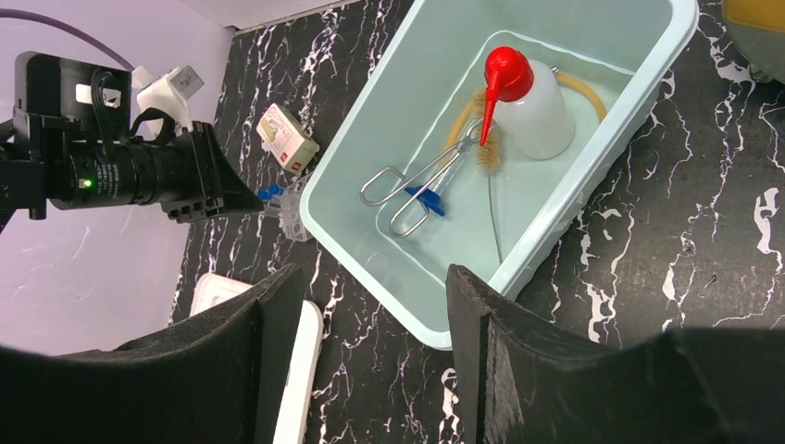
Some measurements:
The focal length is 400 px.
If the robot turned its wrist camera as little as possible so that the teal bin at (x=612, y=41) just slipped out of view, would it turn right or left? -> left
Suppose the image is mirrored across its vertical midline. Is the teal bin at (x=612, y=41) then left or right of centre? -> left
